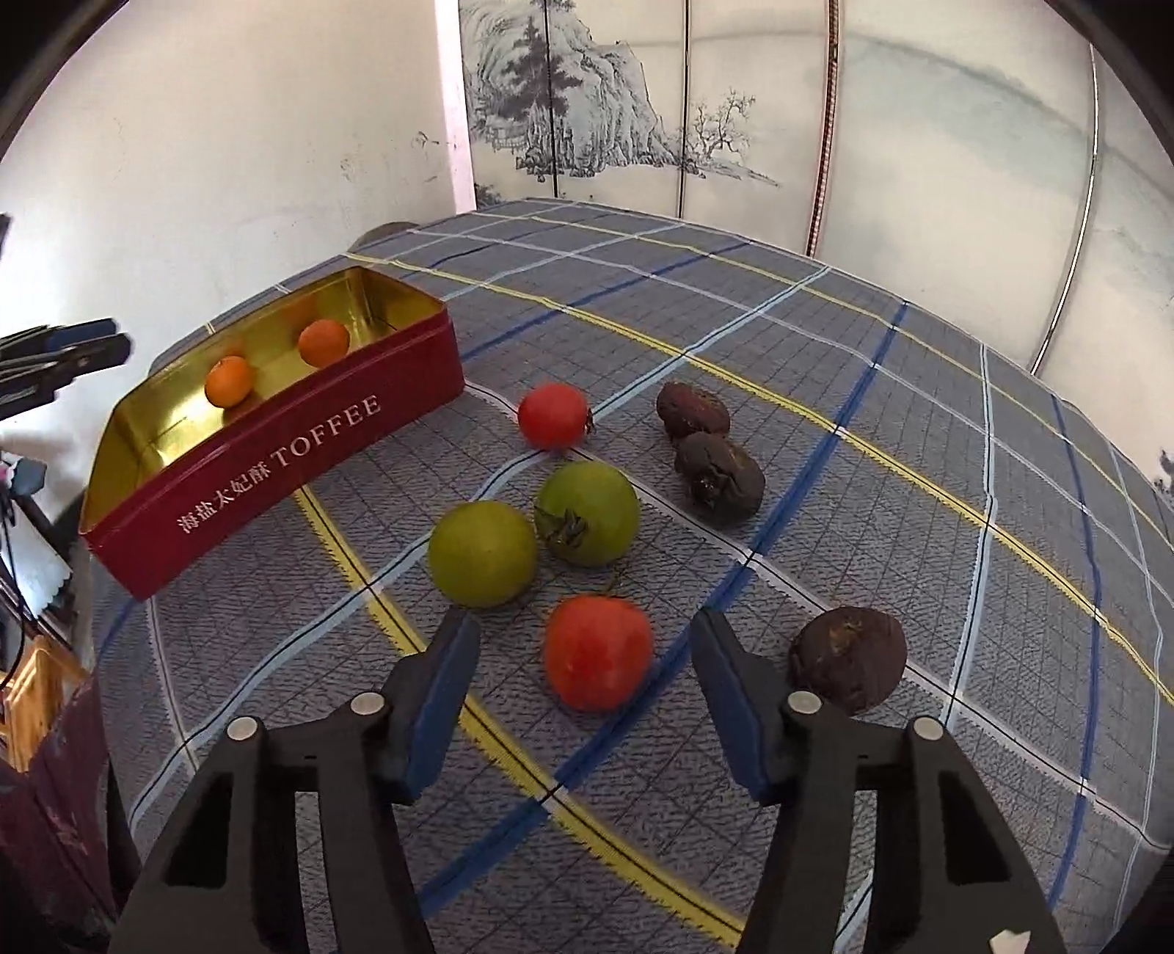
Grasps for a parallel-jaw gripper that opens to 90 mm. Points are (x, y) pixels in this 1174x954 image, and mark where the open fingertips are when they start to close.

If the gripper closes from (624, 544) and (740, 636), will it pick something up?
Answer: No

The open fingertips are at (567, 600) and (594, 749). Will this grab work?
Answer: Yes

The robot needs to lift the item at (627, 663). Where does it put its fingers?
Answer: [[511, 665], [683, 668]]

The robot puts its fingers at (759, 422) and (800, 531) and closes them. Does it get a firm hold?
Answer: No

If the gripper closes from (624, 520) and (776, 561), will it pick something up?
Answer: No

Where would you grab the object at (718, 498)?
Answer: [[644, 477], [784, 519]]

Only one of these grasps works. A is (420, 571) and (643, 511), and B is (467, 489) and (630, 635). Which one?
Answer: A

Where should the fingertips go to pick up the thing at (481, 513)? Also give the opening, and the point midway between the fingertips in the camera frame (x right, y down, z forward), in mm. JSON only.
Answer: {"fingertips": [[420, 602], [643, 509]], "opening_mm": 89, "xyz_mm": [-17, 19, 159]}

